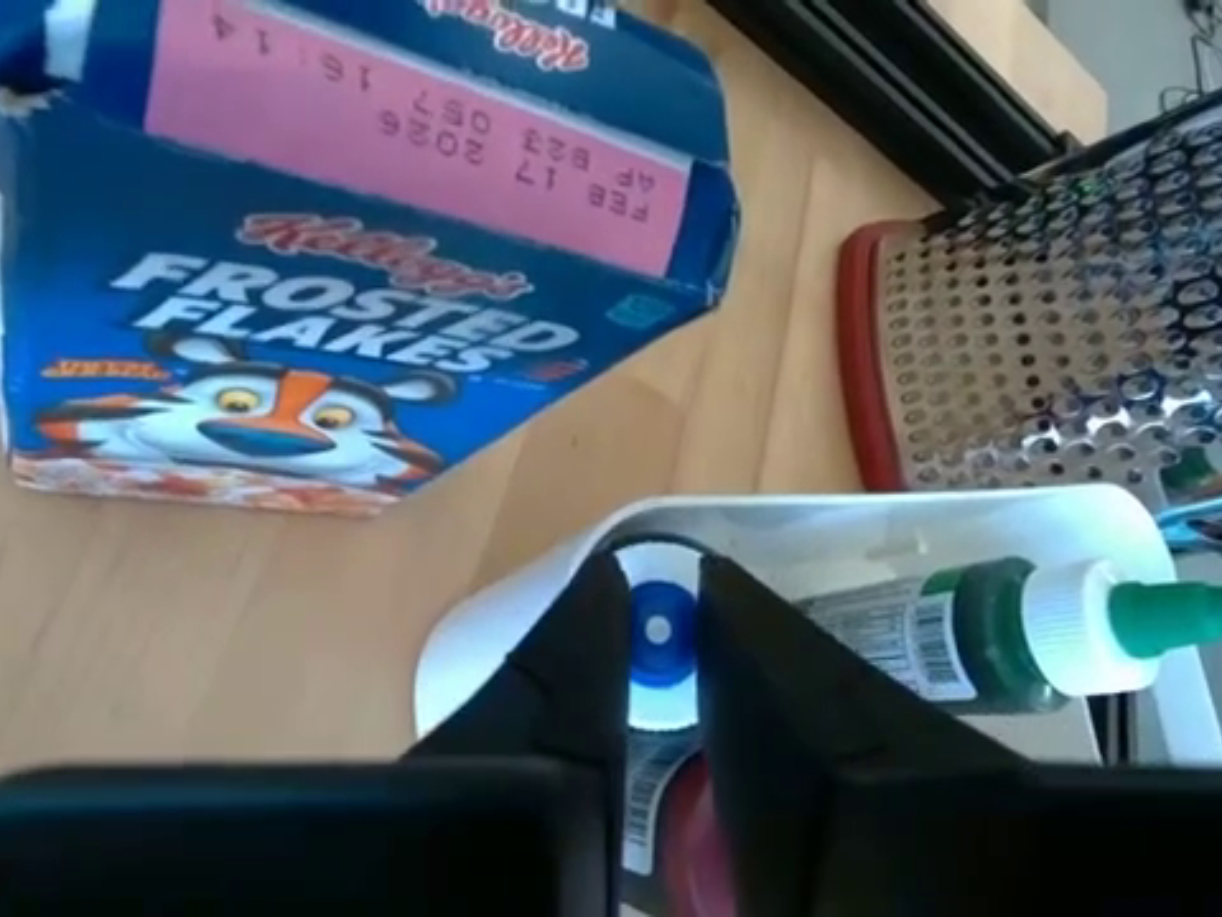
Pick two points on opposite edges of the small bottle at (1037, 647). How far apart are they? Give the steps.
Actual size ≈ 3.2 cm
Endpoints: (1035, 565), (1039, 710)
Size in the image = √((1039 - 1035)² + (710 - 565)²) = 145 px
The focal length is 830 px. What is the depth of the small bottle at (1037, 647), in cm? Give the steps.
Depth = focal length × actual size / size in the image = 830 × 3.2 / 145 = 18.3 cm
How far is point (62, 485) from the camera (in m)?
0.159
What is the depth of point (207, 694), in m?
0.168
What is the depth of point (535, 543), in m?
0.217
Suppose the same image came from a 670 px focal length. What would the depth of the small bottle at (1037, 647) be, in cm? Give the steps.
Depth = focal length × actual size / size in the image = 670 × 3.2 / 145 = 14.8 cm
